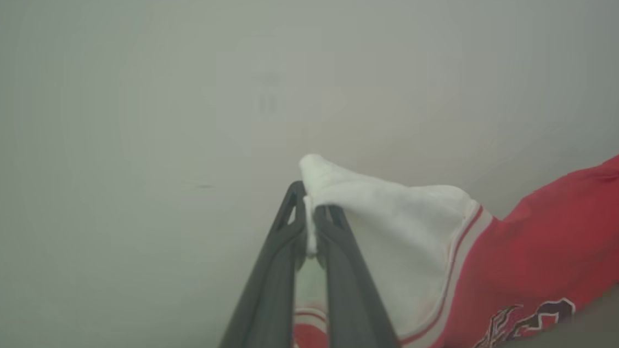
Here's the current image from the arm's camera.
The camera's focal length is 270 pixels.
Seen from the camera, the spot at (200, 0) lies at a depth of 319 mm.
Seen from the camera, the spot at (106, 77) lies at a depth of 335 mm.
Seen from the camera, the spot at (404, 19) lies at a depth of 344 mm.
